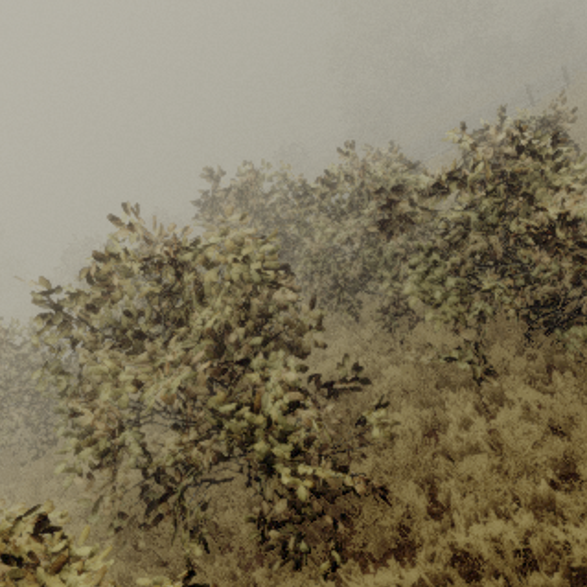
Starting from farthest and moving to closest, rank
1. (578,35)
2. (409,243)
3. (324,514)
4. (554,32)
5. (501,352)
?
(578,35)
(554,32)
(409,243)
(501,352)
(324,514)

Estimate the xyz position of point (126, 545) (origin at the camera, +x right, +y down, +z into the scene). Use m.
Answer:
(-1.92, 2.89, 6.50)

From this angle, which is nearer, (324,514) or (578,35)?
(324,514)

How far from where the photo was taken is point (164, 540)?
6.75 metres

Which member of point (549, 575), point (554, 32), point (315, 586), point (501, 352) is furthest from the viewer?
point (554, 32)

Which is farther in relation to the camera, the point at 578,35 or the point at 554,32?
the point at 578,35

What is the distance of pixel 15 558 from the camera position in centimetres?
336

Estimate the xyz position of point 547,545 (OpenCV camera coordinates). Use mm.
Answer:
(2018, 2023, 4658)

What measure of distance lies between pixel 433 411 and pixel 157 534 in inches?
154

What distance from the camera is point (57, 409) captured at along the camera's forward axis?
6362 mm

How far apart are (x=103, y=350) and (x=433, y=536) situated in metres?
3.50

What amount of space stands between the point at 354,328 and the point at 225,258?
17.7 feet

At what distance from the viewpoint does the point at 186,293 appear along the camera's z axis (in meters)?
5.71

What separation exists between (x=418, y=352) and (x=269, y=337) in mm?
3015

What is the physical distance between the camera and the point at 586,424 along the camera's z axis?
210 inches

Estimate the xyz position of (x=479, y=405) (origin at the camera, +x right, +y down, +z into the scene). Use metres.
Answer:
(2.21, 1.36, 7.07)

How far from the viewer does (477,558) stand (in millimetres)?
4899

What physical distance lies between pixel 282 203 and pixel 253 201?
92 centimetres

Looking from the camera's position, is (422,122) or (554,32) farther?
(554,32)
